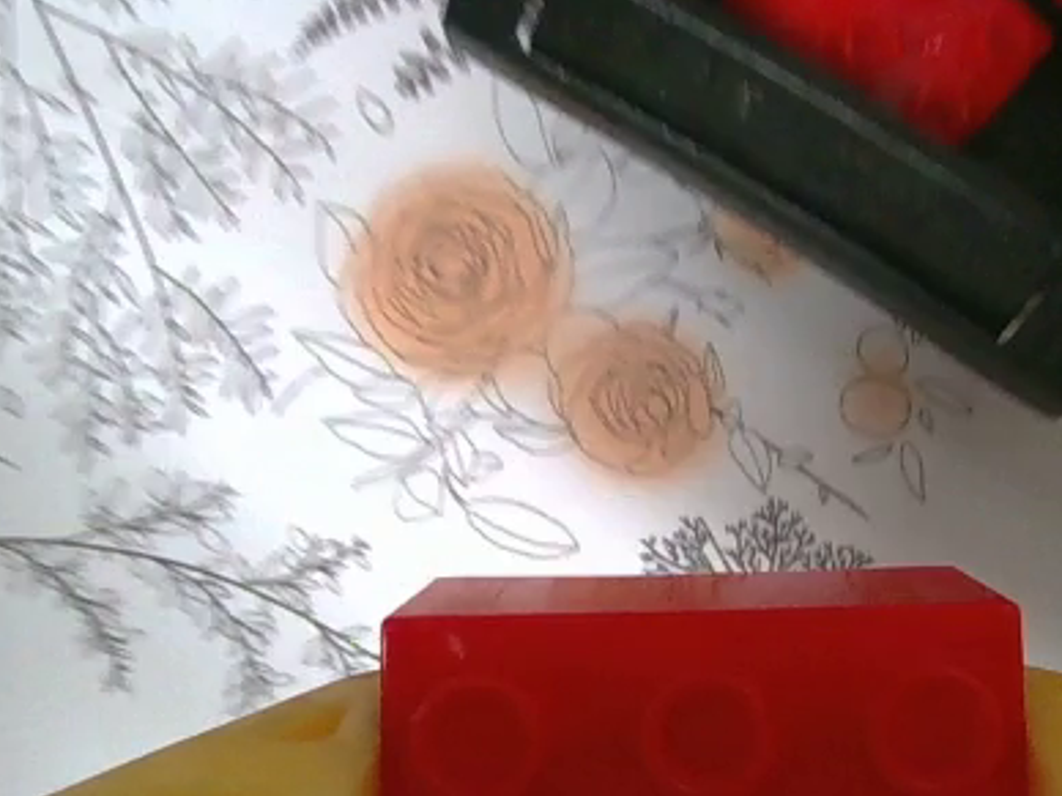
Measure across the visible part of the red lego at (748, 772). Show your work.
Actual span ≈ 4.5 cm
Edge pixels: (381, 772), (1027, 772)
Span in the image = 1027 − 381 = 646 px
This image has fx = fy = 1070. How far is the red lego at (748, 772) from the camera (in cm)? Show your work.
Depth = focal length × actual span / span in the image = 1070 × 4.5 / 646 = 7.5 cm
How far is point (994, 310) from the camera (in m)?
0.16
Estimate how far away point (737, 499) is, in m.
0.19
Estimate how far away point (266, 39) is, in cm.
20.9
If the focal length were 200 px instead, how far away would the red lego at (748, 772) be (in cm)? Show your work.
Depth = focal length × actual span / span in the image = 200 × 4.5 / 646 = 1.4 cm
